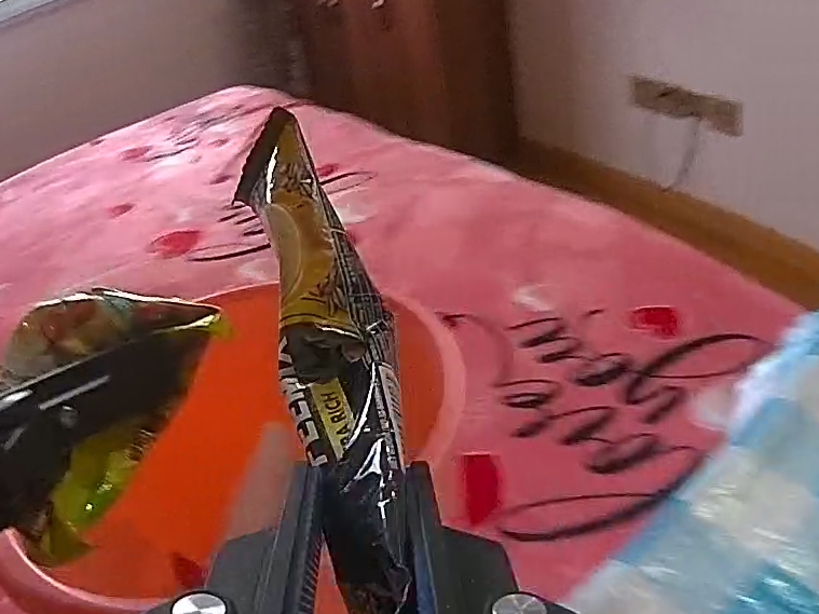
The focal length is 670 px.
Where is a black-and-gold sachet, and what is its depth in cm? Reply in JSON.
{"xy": [344, 358], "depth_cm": 13.8}
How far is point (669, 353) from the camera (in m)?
0.580
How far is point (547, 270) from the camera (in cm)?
71.6
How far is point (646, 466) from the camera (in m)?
0.482
